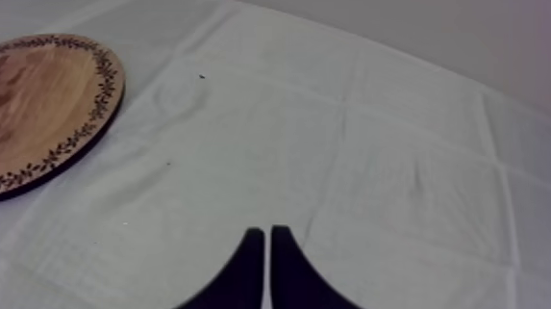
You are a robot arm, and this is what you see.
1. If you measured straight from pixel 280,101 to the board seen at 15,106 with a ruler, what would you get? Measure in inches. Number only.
11.8
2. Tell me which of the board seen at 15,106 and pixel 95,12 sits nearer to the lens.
board seen at 15,106
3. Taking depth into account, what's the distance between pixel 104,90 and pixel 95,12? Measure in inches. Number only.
8.3
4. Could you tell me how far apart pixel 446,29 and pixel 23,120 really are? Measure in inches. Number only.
23.7
